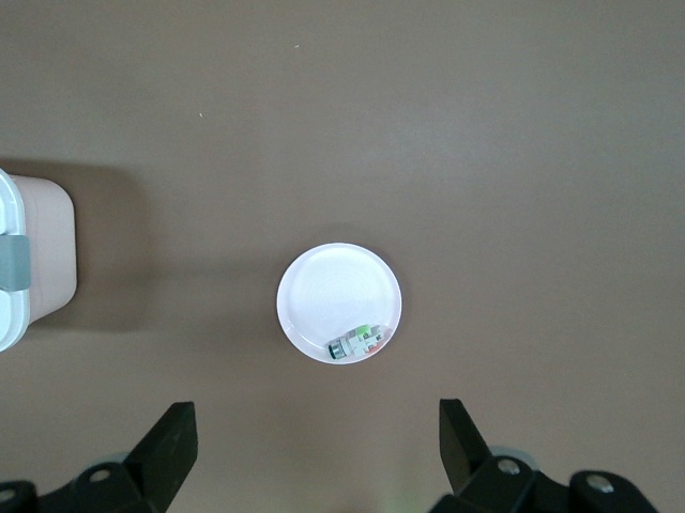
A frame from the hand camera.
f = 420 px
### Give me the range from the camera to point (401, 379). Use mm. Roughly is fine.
646 millimetres

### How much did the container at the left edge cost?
The photo can't tell us what the container cost.

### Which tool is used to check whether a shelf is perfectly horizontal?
A spirit level

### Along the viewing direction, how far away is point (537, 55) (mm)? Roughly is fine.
570 millimetres

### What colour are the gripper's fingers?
Black

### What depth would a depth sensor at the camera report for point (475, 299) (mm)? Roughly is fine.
624 millimetres

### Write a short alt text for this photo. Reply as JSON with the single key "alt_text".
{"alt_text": "A small labelled item lies in a round white dish on a plain surface, with a lidded container at the left and dark gripper fingers at the bottom."}

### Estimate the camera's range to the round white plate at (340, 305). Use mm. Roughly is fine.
628 millimetres

